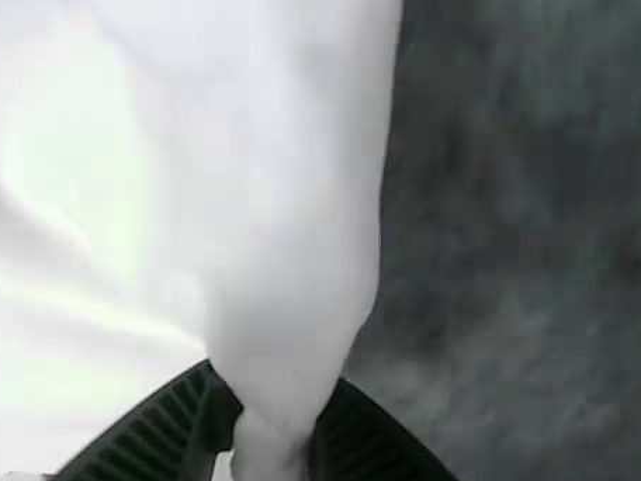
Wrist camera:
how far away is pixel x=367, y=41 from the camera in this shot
Close to 12.5 centimeters.
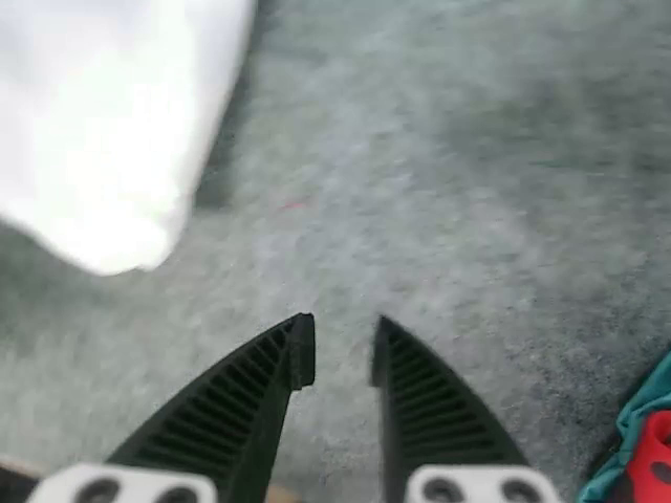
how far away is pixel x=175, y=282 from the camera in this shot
Close to 21.5 centimeters.
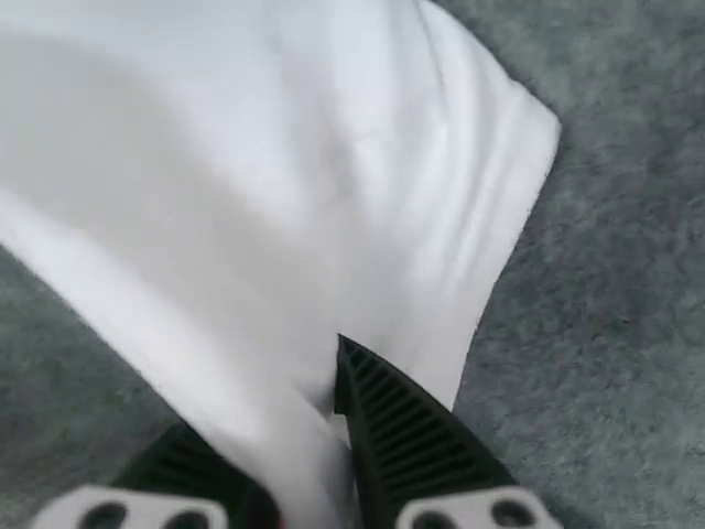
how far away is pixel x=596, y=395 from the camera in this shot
Close to 22.5 centimeters.
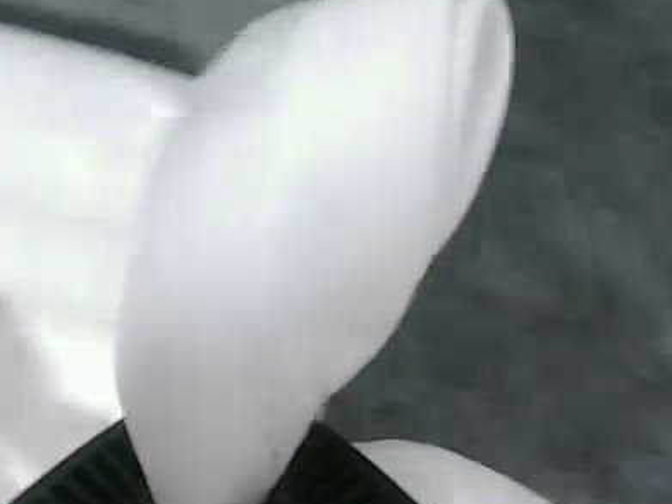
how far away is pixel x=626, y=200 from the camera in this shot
Close to 17.0 centimeters.
